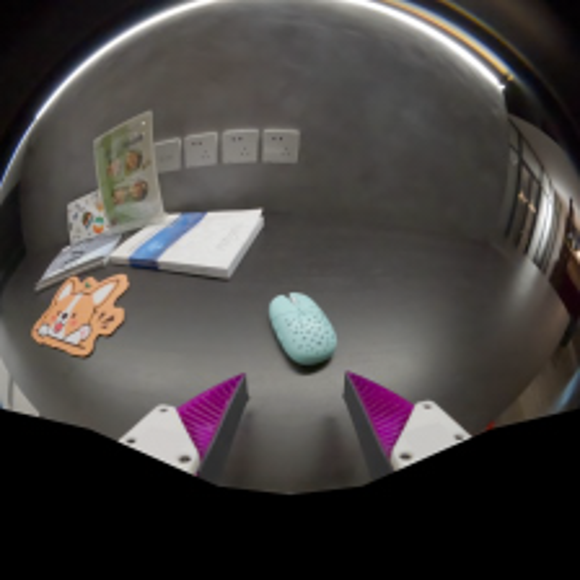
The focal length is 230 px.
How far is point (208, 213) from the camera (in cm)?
50.9
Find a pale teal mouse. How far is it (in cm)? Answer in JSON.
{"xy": [304, 332], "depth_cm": 23.4}
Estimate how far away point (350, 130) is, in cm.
46.3
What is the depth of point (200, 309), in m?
0.295
